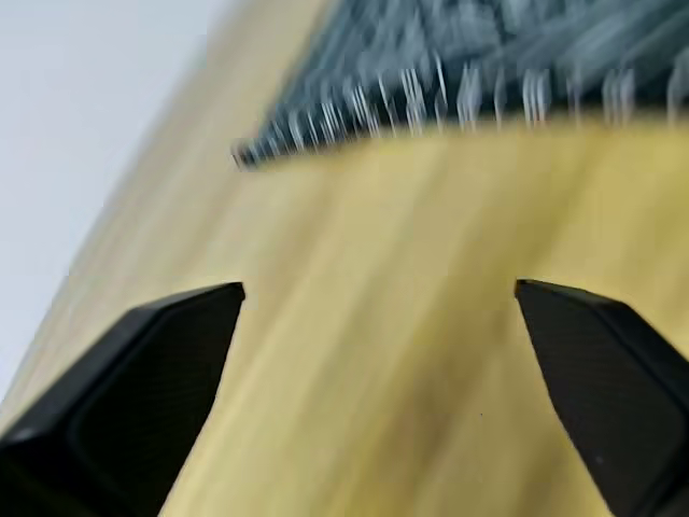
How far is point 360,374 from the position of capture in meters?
0.164

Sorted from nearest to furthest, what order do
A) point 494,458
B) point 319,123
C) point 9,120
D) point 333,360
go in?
1. point 494,458
2. point 333,360
3. point 319,123
4. point 9,120

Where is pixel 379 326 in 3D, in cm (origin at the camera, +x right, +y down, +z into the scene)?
(1.5, 2.6, 16.9)

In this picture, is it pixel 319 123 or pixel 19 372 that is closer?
pixel 319 123

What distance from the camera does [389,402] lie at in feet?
0.489

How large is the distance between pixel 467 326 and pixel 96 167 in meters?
0.660

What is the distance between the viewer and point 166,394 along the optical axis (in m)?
0.062

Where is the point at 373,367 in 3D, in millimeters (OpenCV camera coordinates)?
(11, 45, 161)

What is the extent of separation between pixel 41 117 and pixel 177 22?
27.1 centimetres

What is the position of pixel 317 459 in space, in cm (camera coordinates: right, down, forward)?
(-1.6, 8.9, 15.8)

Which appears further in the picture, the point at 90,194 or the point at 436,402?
the point at 90,194

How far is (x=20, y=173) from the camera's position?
1.625 ft

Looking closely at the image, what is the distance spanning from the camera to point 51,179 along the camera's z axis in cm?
51.8

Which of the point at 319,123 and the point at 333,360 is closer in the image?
the point at 333,360

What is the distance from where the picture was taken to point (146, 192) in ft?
1.641

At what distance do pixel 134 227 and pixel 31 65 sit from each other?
11.20 inches

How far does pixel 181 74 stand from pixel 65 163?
0.246 meters

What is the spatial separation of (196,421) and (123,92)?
0.678 meters

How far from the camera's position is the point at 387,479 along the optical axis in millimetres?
136

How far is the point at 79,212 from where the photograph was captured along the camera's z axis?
55.0 centimetres

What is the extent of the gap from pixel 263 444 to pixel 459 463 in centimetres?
10.8

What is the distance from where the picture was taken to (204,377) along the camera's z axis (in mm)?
75

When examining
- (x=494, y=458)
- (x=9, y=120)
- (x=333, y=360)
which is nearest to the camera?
(x=494, y=458)
